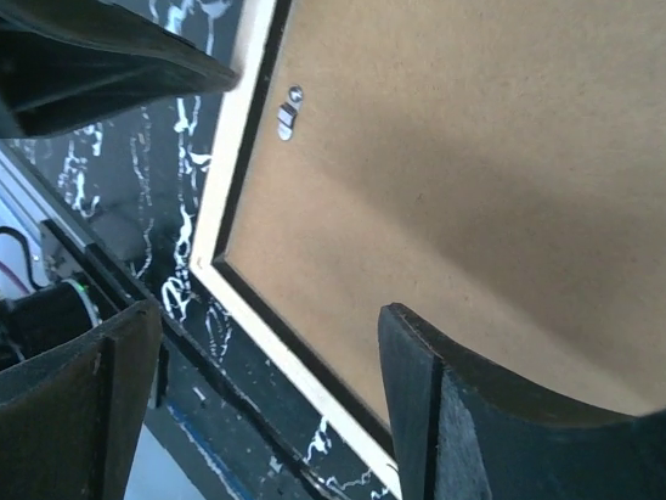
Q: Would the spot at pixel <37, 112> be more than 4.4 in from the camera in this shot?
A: yes
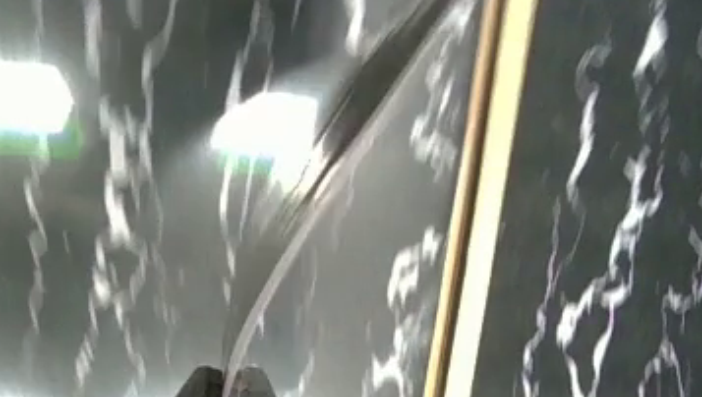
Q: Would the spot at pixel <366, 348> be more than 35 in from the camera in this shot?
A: no
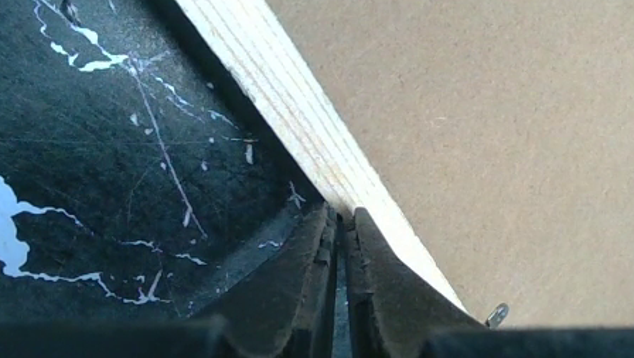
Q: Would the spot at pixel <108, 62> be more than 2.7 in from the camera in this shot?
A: yes
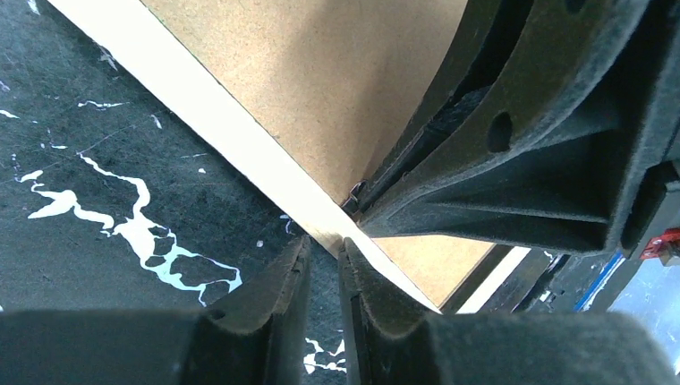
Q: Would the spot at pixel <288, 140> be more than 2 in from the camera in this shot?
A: yes
